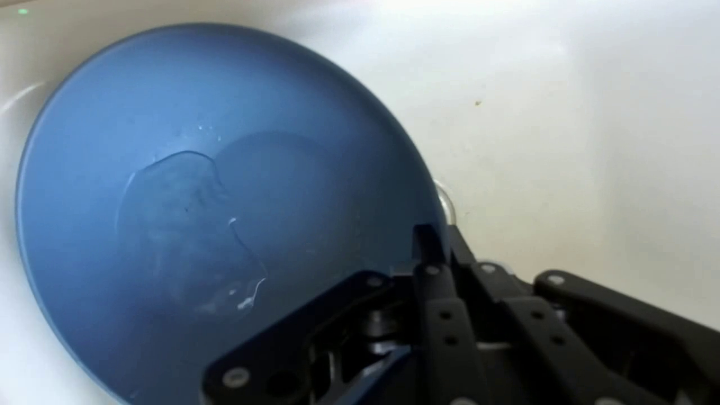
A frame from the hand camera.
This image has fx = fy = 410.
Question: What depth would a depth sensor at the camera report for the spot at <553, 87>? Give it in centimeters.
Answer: 48.7 centimeters

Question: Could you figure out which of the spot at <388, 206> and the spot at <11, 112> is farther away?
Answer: the spot at <11, 112>

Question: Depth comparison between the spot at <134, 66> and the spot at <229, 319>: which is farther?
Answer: the spot at <229, 319>

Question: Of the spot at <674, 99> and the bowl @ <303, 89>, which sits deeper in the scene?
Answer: the spot at <674, 99>

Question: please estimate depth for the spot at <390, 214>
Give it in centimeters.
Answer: 18.5 centimeters

